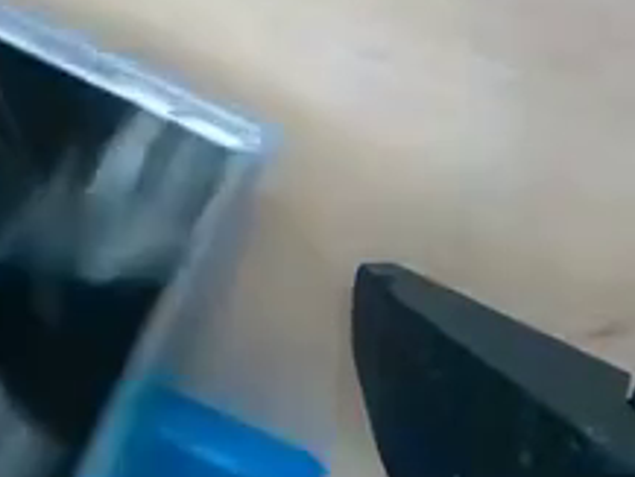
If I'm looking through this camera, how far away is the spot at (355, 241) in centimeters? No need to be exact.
It's about 11 cm away.

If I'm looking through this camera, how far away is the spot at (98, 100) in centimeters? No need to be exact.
It's about 11 cm away.

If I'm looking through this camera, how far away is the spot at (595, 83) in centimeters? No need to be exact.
It's about 11 cm away.

